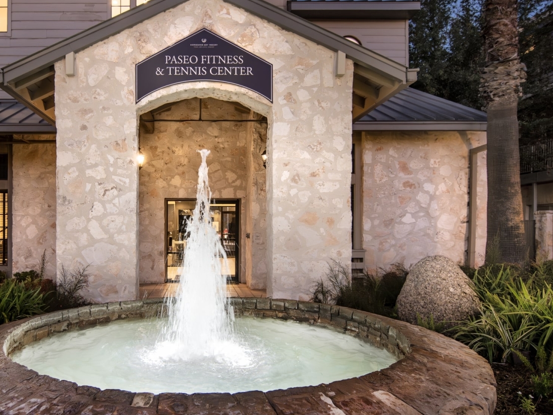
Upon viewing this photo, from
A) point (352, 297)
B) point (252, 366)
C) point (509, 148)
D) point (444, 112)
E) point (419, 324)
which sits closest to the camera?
point (252, 366)

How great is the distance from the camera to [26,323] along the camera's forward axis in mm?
4324

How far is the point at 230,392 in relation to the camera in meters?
3.47

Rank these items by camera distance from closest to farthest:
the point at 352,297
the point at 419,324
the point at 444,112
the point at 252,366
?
the point at 252,366 → the point at 419,324 → the point at 352,297 → the point at 444,112

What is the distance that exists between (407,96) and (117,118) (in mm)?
7384

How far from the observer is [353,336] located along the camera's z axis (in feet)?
16.8

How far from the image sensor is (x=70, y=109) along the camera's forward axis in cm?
671

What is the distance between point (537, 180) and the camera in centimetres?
1621

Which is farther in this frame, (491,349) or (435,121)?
(435,121)

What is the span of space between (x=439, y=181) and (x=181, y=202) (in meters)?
5.66

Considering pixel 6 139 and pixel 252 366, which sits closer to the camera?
pixel 252 366

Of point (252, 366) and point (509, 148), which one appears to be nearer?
point (252, 366)

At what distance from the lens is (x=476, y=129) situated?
385 inches

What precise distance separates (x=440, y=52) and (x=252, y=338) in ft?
53.2

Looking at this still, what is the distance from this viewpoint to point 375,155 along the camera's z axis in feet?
33.7

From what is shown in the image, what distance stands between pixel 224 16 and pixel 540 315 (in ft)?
18.6

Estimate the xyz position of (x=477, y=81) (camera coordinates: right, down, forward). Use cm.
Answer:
(635, -407, 1609)

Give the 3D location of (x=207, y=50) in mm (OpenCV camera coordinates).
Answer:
(-1092, -2456, 7088)

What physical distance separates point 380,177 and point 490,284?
410 cm

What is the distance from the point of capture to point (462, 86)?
16809 millimetres

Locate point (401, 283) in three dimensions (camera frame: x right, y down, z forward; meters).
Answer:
(2.04, 1.27, 8.14)

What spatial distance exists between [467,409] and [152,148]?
871 centimetres

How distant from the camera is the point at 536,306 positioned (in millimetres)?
4844
